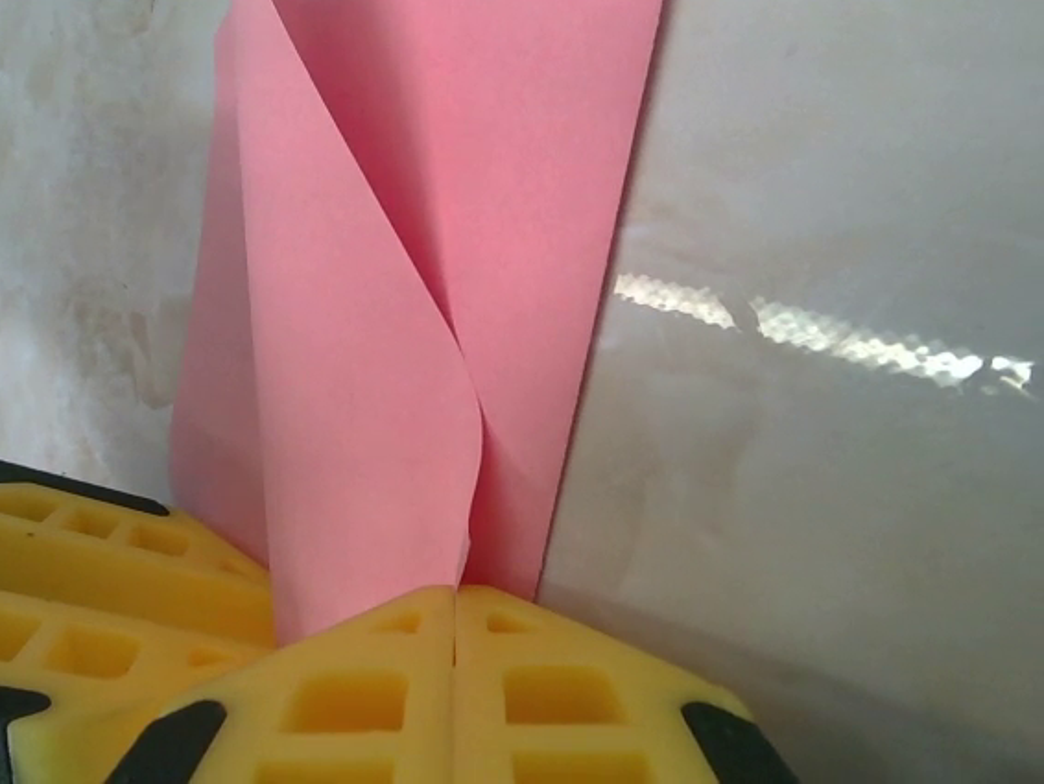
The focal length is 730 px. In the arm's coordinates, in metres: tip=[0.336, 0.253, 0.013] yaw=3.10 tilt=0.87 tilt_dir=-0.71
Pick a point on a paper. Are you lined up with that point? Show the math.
Paper: at (410, 229)
Where the gripper would land if lowered vertically: (481, 615)
Gap right in the image ≈ -0.009 m
Gap up in the image ≈ 0.053 m
Image right, in the arm's axes = (cos(yaw), sin(yaw)) = (cos(3.10), sin(3.10)) = (-0.999, 0.042)
Image up, in the arm's axes = (-sin(yaw), cos(yaw)) = (-0.042, -0.999)
Move = gap right × image right + gap up × image up = -0.009 × (-0.999, 0.042) + 0.053 × (-0.042, -0.999) = (0.007, -0.053) m
New position = tip + move = (0.336, 0.253) + (0.007, -0.053) = (0.343, 0.200) m
Distance to move = √(0.007² + (-0.053)²) = 0.053 m
Lined up (within 0.02 m)? 0.053 ≥ 0.02, so no
